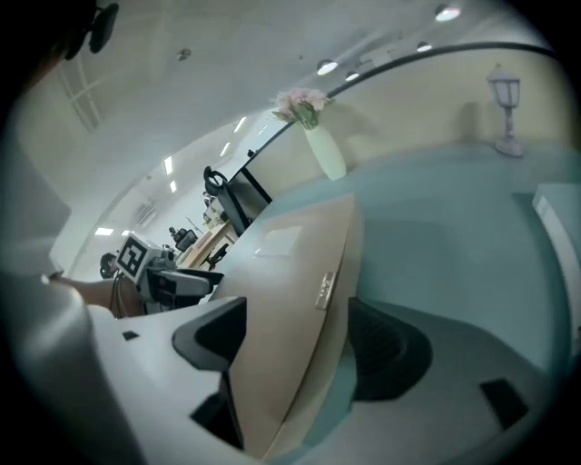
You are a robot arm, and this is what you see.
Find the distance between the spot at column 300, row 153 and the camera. In this image, the depth of the spot at column 300, row 153 is roughly 0.522 m.
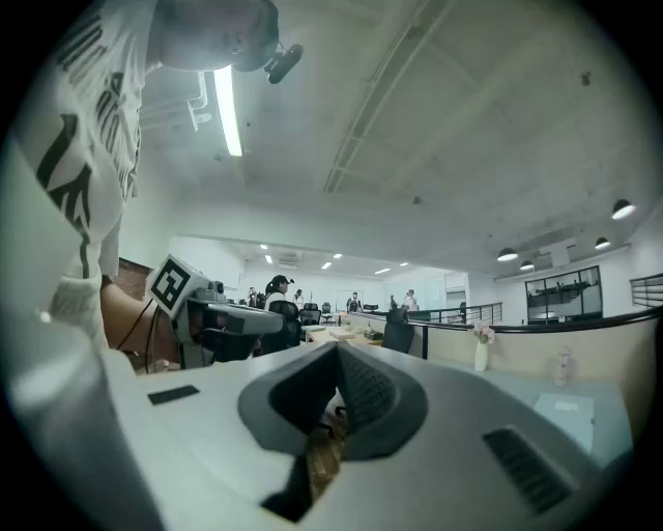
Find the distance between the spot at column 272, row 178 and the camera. In this image, the depth of the spot at column 272, row 178 is roughly 2.691 m.
